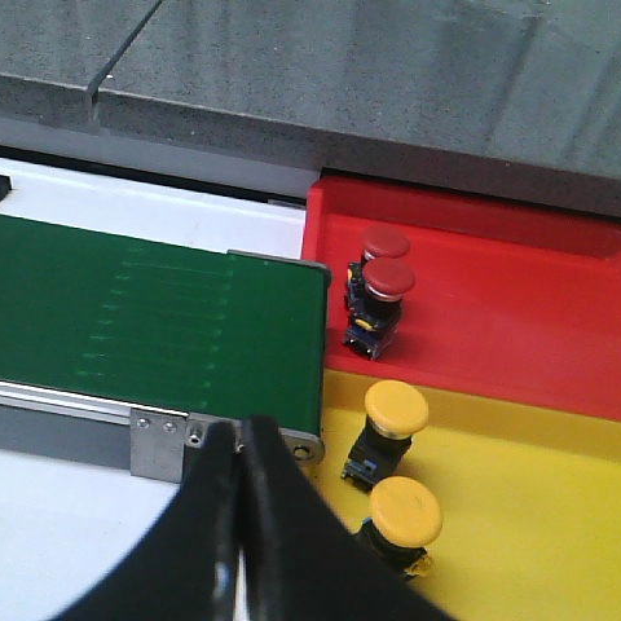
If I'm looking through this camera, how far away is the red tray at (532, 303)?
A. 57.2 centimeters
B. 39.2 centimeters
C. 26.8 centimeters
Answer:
A
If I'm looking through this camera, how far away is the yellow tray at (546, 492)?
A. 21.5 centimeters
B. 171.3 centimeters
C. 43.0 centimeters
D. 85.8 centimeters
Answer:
C
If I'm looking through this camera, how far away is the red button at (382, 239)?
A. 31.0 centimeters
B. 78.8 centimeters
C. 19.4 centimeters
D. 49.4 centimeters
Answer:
D
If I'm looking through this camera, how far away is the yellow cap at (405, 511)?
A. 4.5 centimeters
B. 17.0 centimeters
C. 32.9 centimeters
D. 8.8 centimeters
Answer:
C
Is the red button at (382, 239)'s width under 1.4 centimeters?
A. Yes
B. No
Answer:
B
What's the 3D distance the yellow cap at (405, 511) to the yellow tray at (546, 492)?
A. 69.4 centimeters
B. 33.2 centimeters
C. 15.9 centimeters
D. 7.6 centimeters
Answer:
C
